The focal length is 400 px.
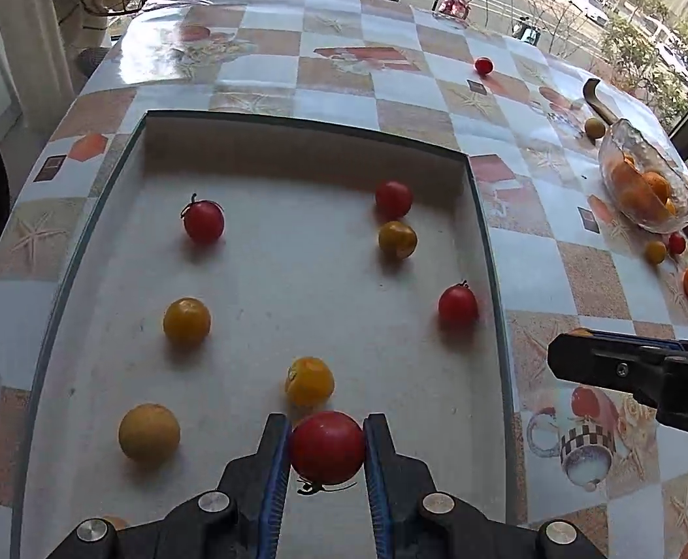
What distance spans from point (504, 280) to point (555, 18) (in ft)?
11.624

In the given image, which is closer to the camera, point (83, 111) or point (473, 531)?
point (473, 531)

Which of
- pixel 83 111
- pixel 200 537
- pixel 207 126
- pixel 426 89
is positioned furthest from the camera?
pixel 426 89

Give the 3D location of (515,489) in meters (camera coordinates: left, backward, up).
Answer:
(-0.078, -0.151, -0.091)

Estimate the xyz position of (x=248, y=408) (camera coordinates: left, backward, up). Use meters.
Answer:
(0.044, -0.174, -0.059)

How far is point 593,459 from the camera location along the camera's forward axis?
196 millimetres

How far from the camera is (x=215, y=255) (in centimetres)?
21.2

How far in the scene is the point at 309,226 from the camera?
0.765 feet

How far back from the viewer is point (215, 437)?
165 millimetres

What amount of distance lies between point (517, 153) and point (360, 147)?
0.167m

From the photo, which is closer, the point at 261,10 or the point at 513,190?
the point at 513,190

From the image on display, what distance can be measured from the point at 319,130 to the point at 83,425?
0.697 ft

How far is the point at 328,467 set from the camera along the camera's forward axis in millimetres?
102

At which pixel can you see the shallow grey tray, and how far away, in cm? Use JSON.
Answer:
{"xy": [479, 245], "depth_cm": 21.9}

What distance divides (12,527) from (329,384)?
15.8 cm

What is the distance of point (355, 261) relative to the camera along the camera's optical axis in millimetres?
227

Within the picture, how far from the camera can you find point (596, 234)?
11.74 inches

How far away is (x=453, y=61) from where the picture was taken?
399 millimetres

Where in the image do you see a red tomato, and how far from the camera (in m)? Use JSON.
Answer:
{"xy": [327, 446], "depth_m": 0.103}
